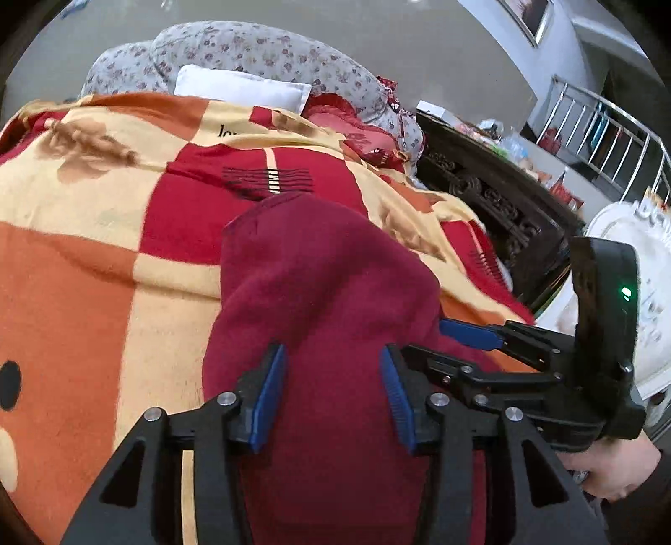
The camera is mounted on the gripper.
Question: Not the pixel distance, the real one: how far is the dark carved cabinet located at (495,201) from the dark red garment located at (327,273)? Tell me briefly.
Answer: Around 99 centimeters, point to point.

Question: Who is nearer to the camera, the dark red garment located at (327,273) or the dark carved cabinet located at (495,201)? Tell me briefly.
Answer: The dark red garment, I think.

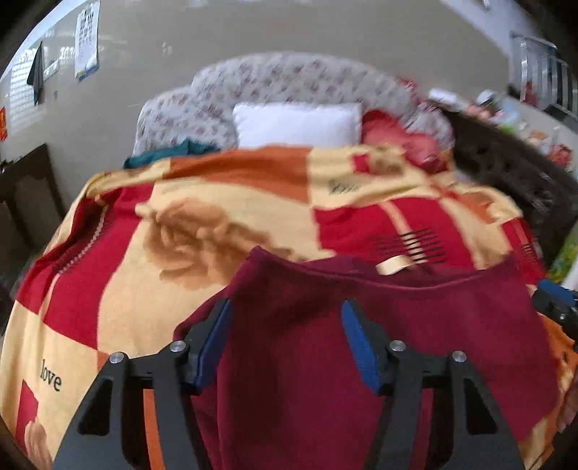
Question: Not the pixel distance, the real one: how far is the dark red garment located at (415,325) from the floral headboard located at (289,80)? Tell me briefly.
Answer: Around 76 centimeters, point to point.

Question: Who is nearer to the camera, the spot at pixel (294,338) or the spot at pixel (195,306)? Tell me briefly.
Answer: The spot at pixel (294,338), I think.

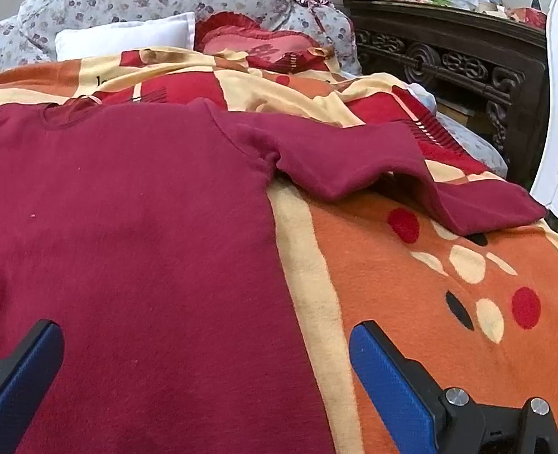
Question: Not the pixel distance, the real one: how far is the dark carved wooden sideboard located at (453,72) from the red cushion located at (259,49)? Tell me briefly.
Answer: Around 59 centimeters, point to point.

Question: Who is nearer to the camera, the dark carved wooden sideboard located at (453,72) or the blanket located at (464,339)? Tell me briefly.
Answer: The blanket, I think.

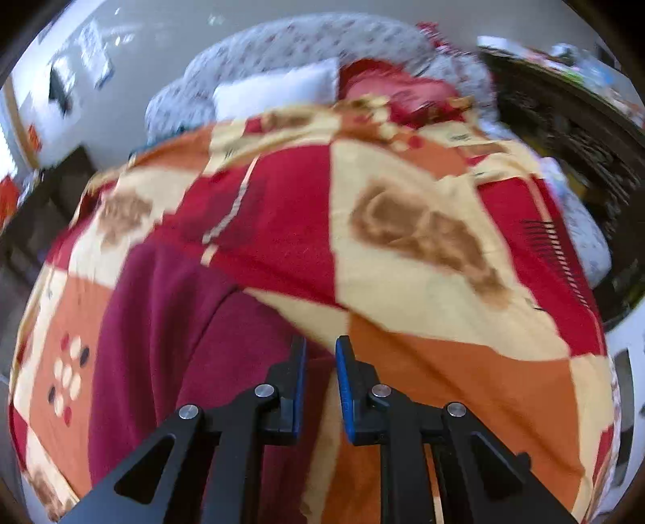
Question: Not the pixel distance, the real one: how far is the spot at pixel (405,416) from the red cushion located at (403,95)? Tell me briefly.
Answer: Around 73 centimeters, point to point.

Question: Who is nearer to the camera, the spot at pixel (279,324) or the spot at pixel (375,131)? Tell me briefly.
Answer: The spot at pixel (279,324), I think.

